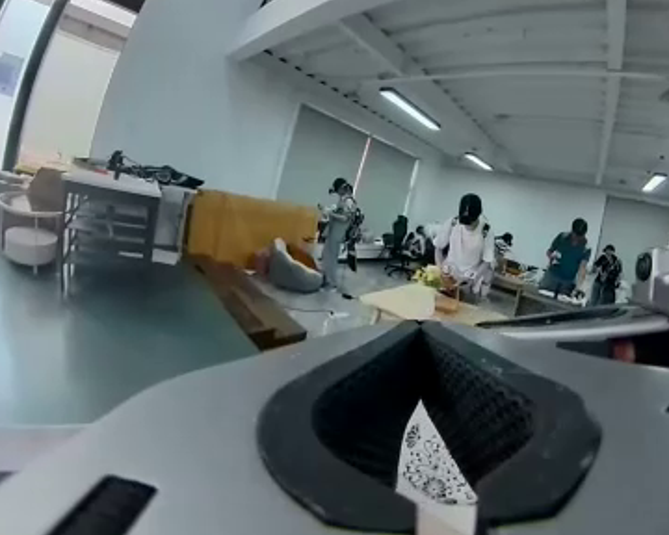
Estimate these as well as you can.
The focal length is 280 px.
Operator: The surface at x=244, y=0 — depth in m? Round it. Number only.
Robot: 2.5
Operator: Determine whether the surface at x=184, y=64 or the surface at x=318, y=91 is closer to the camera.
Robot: surface at x=184, y=64
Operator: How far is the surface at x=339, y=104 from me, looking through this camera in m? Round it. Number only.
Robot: 3.8
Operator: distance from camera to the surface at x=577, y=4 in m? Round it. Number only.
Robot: 0.7
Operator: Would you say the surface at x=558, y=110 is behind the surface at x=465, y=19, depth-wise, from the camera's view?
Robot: yes
